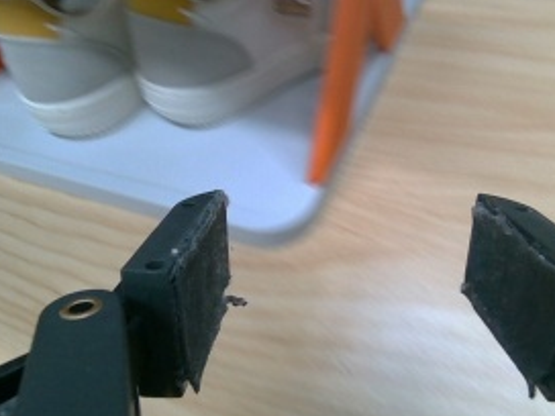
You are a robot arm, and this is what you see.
The camera is separated from the spot at 272,170 by 205 mm.
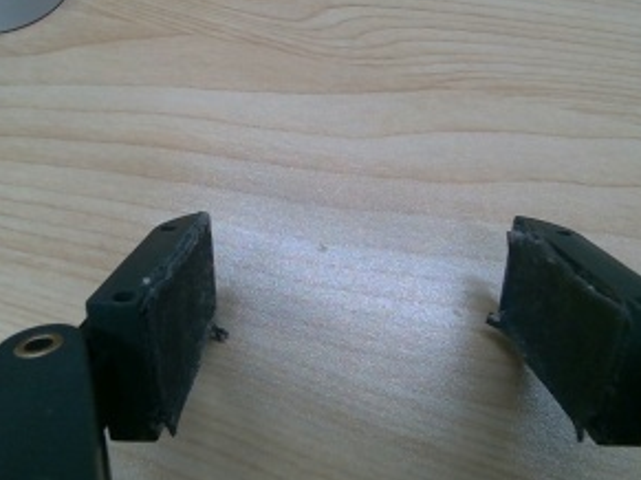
The camera is separated from the spot at 443,3 by 156 mm.
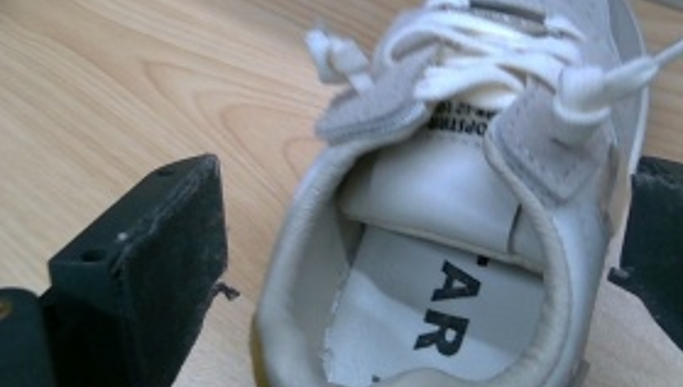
The camera is separated from the spot at 118,349 by 68 mm.
